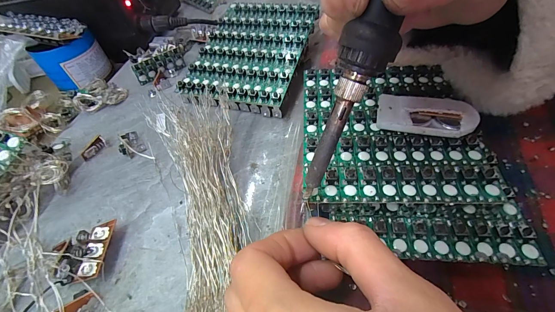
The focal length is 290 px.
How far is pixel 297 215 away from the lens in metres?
0.168

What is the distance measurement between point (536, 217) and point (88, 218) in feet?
0.872

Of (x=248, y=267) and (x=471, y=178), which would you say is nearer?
(x=248, y=267)

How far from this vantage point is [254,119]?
231 mm

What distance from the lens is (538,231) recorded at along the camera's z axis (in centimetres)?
15.4

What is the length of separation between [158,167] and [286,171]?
0.093 m

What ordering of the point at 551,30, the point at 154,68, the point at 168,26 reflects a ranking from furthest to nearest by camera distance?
the point at 168,26, the point at 154,68, the point at 551,30

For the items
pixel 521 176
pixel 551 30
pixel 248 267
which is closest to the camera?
pixel 248 267

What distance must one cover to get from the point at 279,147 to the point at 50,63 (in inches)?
8.86

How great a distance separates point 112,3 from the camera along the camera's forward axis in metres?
0.271

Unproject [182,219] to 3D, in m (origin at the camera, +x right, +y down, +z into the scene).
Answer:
(-0.059, 0.040, 0.179)

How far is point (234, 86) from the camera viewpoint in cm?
23.5

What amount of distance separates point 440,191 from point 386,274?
0.069m

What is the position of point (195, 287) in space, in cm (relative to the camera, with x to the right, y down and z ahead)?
(-4.1, 6.6, 14.4)

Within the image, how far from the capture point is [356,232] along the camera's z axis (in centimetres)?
10.7

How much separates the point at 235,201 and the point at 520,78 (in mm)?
168

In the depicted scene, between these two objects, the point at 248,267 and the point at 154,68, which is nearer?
the point at 248,267

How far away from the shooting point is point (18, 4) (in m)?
0.276

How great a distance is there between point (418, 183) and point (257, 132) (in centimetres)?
12.0

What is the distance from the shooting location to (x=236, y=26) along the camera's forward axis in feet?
0.910

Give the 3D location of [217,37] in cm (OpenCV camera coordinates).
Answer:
(-5.7, -11.2, 27.1)

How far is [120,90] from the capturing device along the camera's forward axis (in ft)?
0.867

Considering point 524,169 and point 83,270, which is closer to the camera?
point 83,270
